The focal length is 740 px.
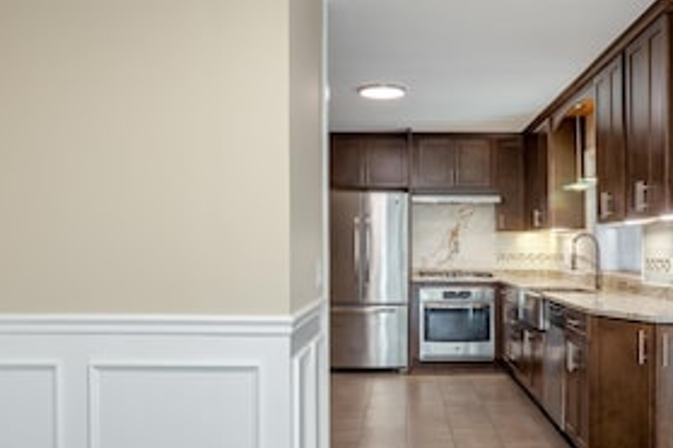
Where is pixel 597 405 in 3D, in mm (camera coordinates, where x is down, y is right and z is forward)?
(906, 1295, 3570)

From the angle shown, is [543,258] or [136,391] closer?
[136,391]

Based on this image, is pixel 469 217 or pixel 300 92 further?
pixel 469 217

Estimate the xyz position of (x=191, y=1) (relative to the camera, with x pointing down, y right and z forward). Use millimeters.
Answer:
(-727, -473, 2516)

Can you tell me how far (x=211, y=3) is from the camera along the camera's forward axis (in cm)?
251

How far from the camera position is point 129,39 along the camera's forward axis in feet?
8.25

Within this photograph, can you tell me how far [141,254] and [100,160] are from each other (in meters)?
0.34

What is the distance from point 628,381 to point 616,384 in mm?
98

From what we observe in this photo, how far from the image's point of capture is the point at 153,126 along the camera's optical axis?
2.50 metres

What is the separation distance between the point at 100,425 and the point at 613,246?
412 cm

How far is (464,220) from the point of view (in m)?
7.51

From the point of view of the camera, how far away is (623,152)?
13.0 feet

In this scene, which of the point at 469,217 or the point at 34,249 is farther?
the point at 469,217

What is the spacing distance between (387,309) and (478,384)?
1.13 m

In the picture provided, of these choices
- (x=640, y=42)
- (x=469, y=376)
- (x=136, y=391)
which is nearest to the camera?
(x=136, y=391)

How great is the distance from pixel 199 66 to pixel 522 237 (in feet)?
18.0

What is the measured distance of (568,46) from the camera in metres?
4.23

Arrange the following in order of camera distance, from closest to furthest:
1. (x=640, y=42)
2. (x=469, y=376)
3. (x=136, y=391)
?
(x=136, y=391) → (x=640, y=42) → (x=469, y=376)

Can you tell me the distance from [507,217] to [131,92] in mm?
5211

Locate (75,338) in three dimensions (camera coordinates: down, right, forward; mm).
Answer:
(385, -864, 2460)

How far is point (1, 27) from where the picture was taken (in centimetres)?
253

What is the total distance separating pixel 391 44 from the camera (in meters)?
4.22

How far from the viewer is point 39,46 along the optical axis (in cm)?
252
